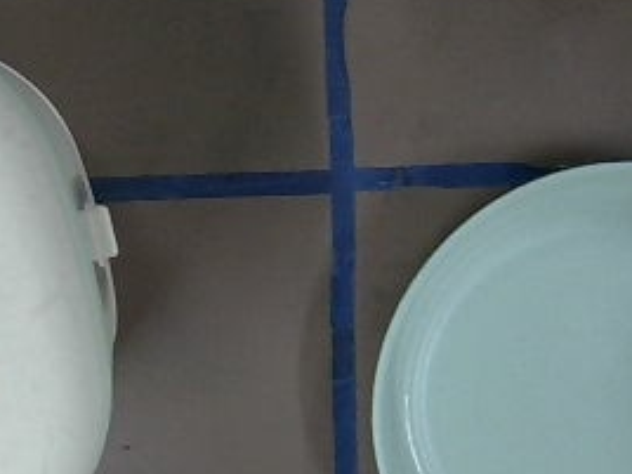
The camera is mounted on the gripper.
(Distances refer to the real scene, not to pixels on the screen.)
point-to-point distance pixel column 404, row 53–pixel column 567, row 71:
68 mm
pixel column 517, row 333 → pixel column 55, row 387 length:
244 mm
depth to pixel column 404, row 53:
452 mm
measured distance pixel column 128, row 430 to pixel column 10, row 458:
194 mm
pixel column 607, row 126 z-depth:
467 mm
measured depth of pixel column 567, row 71:
461 mm
lens-to-pixel column 128, row 430 distance:
458 mm
pixel column 517, row 333 depth (from camera):
464 mm
